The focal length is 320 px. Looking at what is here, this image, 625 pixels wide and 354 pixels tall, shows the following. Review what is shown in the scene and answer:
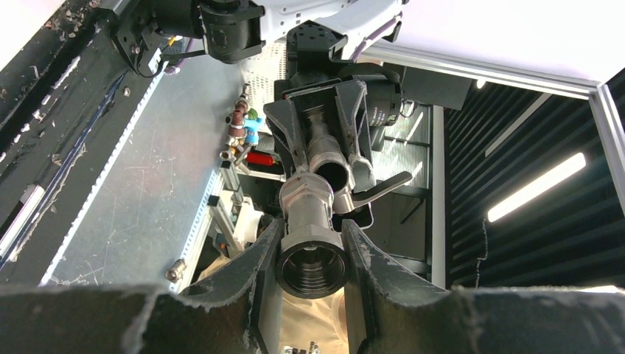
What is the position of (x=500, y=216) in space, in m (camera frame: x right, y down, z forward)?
(1.698, 0.356, 2.933)

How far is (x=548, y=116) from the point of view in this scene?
104.58 inches

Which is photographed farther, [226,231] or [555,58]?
[226,231]

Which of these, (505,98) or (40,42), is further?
(505,98)

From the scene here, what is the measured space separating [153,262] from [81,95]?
0.337m

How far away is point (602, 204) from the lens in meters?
2.035

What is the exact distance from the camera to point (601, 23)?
2.178ft

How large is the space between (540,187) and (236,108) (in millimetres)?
2593

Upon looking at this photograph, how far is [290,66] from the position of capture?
0.379 meters

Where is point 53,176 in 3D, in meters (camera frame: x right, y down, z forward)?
(-0.276, -0.001, 0.329)

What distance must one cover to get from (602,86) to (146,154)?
1039 mm

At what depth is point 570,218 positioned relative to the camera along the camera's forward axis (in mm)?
2249

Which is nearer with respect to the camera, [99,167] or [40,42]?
[40,42]

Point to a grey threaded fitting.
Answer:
(313, 247)

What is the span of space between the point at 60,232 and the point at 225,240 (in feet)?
2.330

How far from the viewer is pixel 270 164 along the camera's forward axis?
439.0cm

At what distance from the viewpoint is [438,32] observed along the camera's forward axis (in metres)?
0.756

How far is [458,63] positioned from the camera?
31.77 inches
